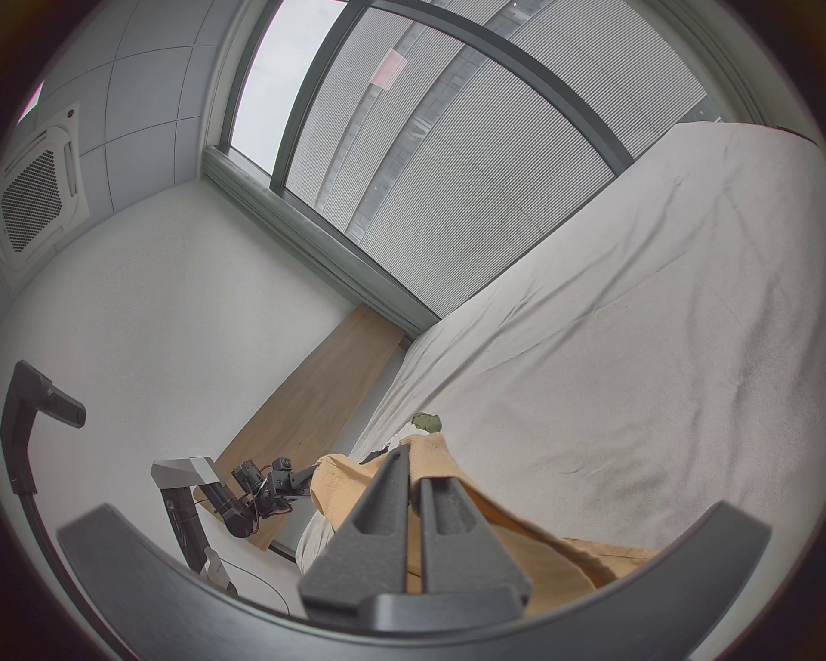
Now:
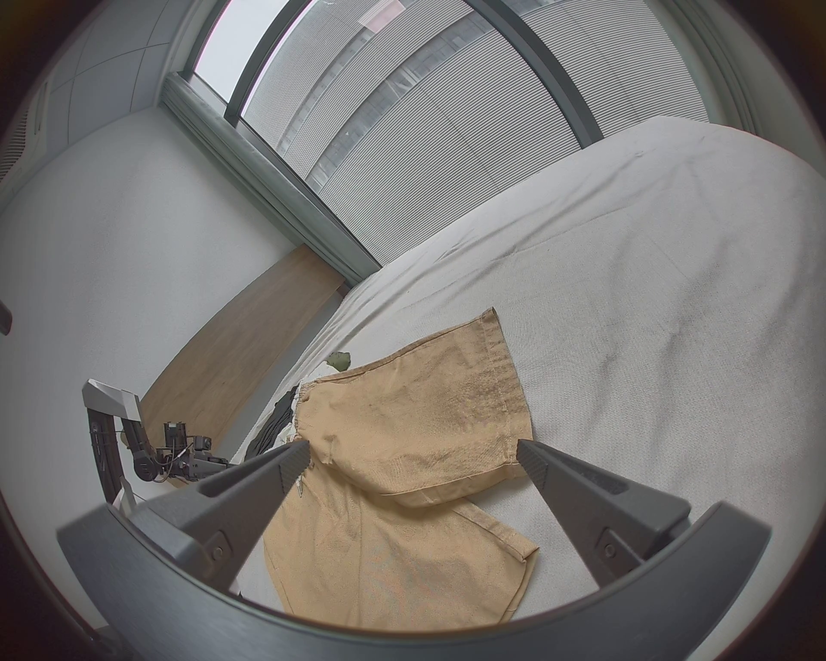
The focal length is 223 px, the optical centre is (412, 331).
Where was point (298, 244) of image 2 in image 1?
[358, 303]
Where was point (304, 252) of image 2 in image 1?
[364, 311]
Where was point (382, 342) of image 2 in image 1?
[476, 405]
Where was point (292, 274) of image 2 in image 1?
[355, 333]
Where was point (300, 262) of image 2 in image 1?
[361, 321]
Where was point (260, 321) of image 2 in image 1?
[330, 381]
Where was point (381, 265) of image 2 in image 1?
[439, 316]
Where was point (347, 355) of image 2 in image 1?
[437, 418]
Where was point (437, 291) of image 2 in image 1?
[522, 352]
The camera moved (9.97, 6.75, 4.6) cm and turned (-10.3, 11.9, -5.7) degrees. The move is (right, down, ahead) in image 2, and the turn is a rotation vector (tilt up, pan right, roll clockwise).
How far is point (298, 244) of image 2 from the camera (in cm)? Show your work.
In image 1: (358, 303)
Lens distortion: too large to triangulate
Depth ≈ 139.5 cm
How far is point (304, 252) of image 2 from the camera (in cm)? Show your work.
In image 1: (364, 311)
Lens distortion: too large to triangulate
Depth ≈ 135.6 cm
